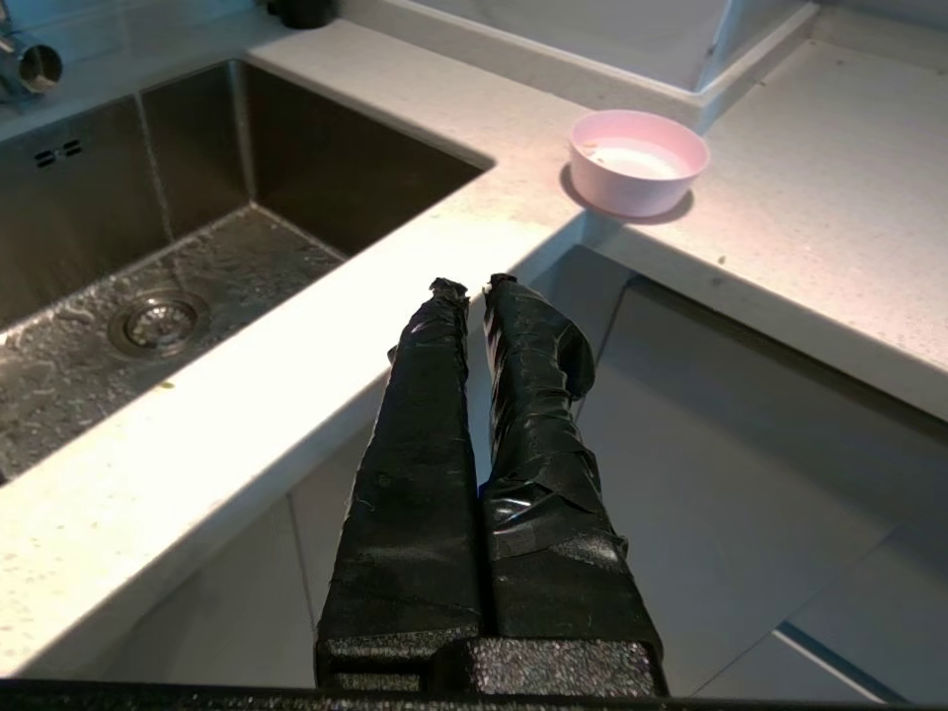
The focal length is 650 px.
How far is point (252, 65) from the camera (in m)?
0.772
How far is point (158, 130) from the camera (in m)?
0.751
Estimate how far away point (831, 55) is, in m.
0.821
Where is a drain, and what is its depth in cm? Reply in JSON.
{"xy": [153, 327], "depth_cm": 74.4}
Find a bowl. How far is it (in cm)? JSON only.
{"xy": [640, 156], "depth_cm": 58.8}
